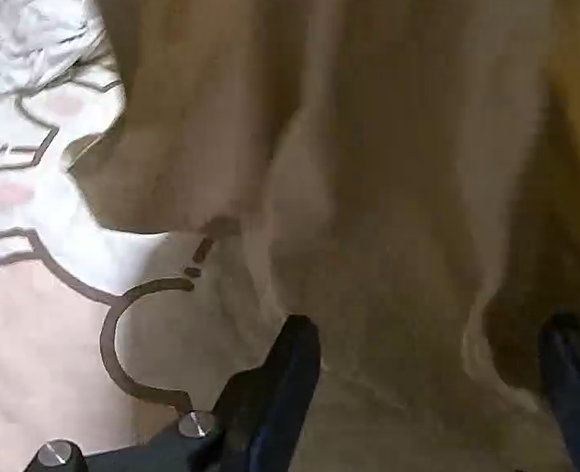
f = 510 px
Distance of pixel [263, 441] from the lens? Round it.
Approximately 8cm.
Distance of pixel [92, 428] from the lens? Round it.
Approximately 30cm.
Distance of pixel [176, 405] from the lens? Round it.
Approximately 31cm.
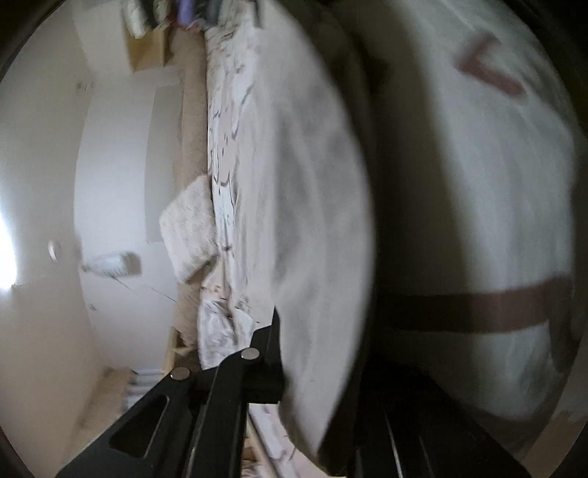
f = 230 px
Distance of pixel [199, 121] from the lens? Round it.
Approximately 102cm.
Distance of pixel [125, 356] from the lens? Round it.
Approximately 115cm.
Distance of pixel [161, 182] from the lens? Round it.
Approximately 124cm.
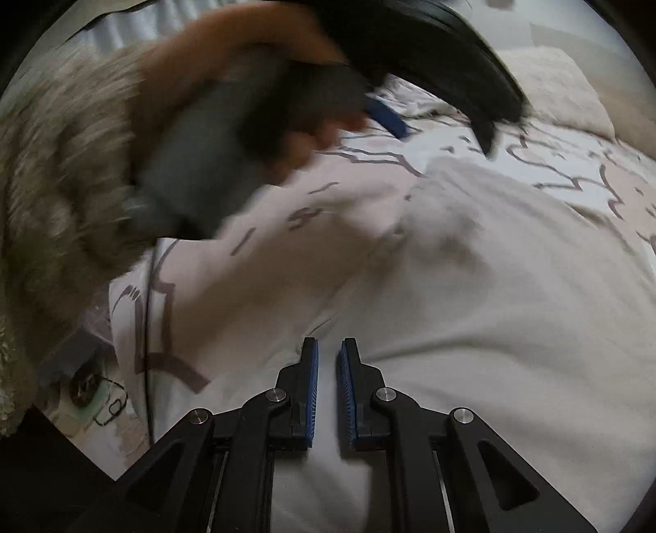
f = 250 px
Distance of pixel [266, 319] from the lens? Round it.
Approximately 15cm.
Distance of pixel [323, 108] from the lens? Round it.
Approximately 8cm.
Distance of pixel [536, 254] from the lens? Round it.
Approximately 14cm.
